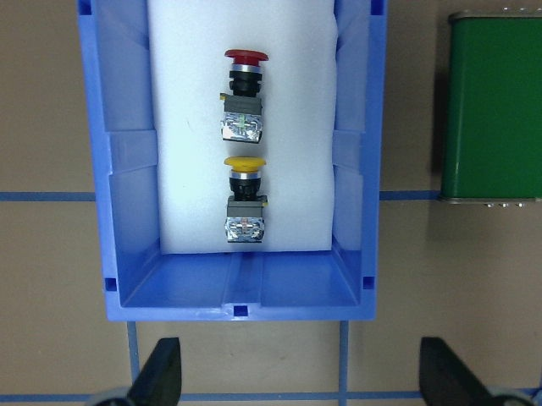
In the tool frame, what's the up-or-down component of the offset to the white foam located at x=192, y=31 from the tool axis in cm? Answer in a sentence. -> The up/down offset of the white foam from the tool axis, in the gripper's frame, is 19.1 cm up.
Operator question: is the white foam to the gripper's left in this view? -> Yes.
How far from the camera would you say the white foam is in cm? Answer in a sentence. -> Along the camera's viewing axis, the white foam is 35.7 cm out.
